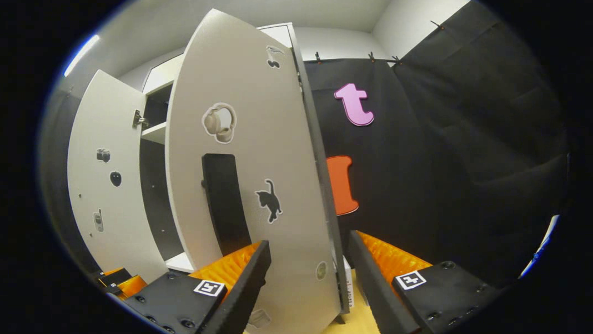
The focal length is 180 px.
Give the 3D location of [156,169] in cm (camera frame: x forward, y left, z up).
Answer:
(44.8, 45.6, -1.2)

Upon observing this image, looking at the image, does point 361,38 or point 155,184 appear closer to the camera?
point 155,184

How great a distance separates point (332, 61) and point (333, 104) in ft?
1.18

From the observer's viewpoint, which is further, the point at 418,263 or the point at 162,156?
the point at 162,156

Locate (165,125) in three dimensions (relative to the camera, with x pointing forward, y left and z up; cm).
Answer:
(37.2, 35.7, 12.3)

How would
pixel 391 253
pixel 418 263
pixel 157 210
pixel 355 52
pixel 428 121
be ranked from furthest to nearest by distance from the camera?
pixel 355 52, pixel 428 121, pixel 157 210, pixel 391 253, pixel 418 263

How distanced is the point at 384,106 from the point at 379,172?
1.310 feet

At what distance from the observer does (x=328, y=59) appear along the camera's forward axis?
87.7 centimetres

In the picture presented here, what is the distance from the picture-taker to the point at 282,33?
0.37 m

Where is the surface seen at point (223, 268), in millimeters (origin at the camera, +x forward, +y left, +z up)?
(96, 50, -79)

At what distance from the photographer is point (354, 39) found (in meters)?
1.33

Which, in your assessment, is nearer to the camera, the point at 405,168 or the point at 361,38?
the point at 405,168

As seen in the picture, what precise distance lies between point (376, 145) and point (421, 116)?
341mm

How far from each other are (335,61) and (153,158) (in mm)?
1066

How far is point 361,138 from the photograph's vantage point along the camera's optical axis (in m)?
0.81

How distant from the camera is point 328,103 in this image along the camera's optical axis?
0.83 meters

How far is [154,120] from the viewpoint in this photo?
0.43 metres

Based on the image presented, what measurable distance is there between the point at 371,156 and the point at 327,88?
18.17 inches

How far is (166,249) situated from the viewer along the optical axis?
394 mm

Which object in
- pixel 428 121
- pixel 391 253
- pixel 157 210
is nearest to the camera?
pixel 391 253

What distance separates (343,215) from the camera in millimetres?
778

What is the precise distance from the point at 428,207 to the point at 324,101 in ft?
2.73

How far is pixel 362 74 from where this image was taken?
851 mm
